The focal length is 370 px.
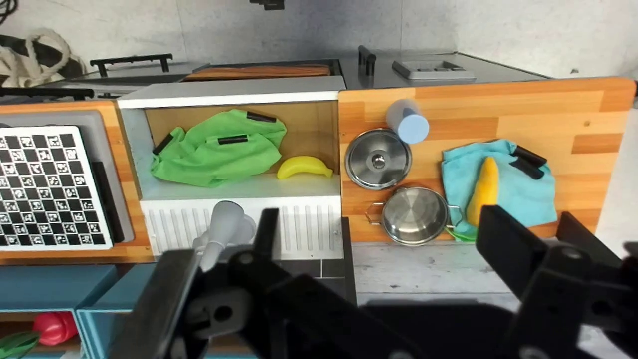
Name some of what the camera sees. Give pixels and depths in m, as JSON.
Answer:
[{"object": "silver lid", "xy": [366, 167], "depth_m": 0.552}, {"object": "wooden counter", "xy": [538, 117], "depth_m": 0.509}, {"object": "yellow toy vegetable", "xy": [485, 187], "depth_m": 0.509}, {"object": "pot", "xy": [415, 216], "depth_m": 0.563}, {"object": "blue-grey cup", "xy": [408, 124], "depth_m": 0.451}]

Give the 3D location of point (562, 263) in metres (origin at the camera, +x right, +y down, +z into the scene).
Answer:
(0.069, 0.023, 0.103)

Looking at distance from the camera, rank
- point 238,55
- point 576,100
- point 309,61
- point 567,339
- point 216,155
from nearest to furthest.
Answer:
point 567,339 < point 576,100 < point 216,155 < point 309,61 < point 238,55

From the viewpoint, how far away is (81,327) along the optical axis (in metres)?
0.486

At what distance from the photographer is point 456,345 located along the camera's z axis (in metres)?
0.076

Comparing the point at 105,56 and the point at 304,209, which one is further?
the point at 105,56

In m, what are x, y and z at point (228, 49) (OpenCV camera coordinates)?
(-0.256, -0.371, 1.037)

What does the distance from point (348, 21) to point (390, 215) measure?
0.639 m

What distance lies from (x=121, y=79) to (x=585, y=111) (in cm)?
89.7

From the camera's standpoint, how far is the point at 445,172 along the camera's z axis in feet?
1.757

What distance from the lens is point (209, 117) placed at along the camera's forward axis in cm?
63.3

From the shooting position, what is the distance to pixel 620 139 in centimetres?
51.2

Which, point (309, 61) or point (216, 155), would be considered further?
point (309, 61)

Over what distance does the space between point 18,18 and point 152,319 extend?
4.405 ft

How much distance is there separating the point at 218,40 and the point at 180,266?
1045 millimetres

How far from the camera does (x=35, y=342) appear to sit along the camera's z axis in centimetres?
48.9

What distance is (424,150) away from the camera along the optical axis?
539mm

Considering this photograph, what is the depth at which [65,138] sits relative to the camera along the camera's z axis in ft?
1.689
